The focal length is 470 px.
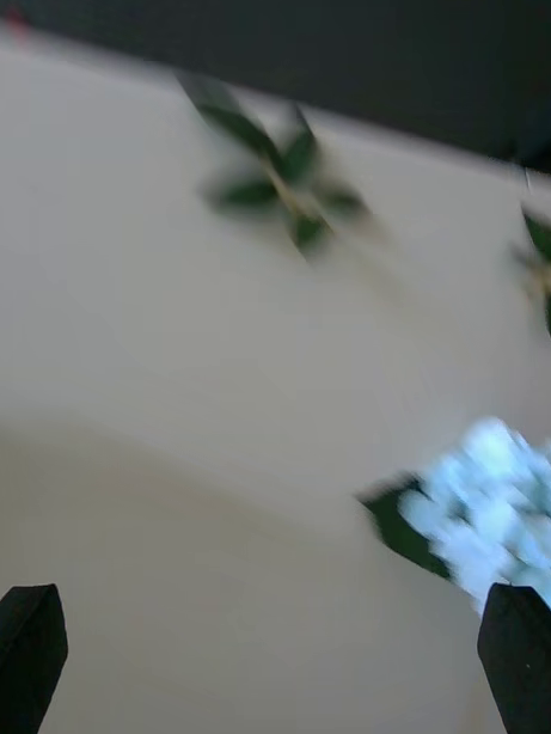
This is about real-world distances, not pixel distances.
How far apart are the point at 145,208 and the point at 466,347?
26.9cm

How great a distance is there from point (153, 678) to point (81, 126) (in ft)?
1.186

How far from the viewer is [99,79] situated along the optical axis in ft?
1.017

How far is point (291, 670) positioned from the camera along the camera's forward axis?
0.323 metres

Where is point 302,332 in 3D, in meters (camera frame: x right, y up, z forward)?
(0.020, 0.025, 0.341)

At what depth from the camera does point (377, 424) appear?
35.4 cm

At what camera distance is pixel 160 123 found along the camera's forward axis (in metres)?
0.320

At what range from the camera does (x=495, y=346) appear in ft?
1.284

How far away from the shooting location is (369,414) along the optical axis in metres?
0.353

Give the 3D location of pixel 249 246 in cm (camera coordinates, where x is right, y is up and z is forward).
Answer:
(-1.9, 8.6, 33.4)

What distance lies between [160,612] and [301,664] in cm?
10.8

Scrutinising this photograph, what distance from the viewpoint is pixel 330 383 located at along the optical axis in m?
0.345

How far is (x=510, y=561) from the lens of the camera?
11.28 inches

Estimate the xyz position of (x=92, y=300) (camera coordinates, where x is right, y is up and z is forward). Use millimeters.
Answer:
(-117, 43, 300)

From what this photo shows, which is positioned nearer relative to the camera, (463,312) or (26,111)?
(26,111)

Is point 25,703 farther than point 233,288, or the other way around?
point 233,288

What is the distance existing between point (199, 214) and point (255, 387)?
12.6cm

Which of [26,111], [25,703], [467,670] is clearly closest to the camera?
[25,703]

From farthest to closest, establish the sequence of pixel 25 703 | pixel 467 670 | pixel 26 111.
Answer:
1. pixel 467 670
2. pixel 26 111
3. pixel 25 703

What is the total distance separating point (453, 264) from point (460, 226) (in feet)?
0.113

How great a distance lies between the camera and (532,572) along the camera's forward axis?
0.279m

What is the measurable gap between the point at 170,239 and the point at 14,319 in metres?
0.110

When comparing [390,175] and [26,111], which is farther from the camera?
[390,175]
